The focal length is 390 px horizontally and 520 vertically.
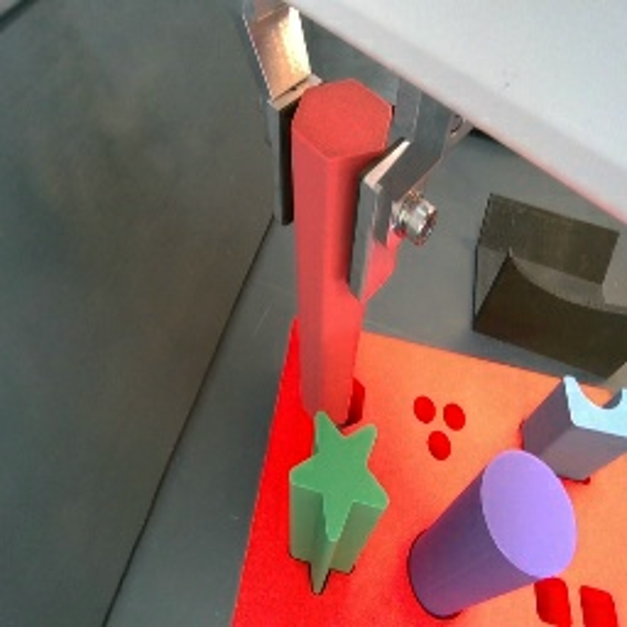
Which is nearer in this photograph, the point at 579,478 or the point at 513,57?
the point at 513,57

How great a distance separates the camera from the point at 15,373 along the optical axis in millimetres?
216

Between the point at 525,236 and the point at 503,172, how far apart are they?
0.331ft

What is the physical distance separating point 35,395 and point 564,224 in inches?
17.37

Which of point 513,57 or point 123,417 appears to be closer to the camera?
point 513,57

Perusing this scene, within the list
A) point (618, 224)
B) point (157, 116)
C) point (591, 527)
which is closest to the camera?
point (591, 527)

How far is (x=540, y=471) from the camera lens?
137 mm

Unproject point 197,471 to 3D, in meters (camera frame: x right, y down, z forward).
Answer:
(-0.080, 0.086, 0.282)

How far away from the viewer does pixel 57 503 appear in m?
0.223

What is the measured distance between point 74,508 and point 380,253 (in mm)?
218

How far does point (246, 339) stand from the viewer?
334mm

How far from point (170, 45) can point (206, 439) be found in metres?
0.249

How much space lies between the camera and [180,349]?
295mm

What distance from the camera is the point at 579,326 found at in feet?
1.001

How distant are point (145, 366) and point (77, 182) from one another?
0.339ft

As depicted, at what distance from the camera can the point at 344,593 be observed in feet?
0.678

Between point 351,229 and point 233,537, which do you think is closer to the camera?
point 351,229

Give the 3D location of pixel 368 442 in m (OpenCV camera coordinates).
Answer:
(0.023, 0.035, 0.140)

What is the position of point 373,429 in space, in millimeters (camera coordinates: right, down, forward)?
(25, 32, 142)

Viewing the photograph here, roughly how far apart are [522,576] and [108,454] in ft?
0.769

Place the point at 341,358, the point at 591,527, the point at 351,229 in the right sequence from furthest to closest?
the point at 591,527 > the point at 341,358 > the point at 351,229

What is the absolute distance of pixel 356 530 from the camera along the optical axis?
15.3 centimetres

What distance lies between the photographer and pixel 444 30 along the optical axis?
2.65 inches
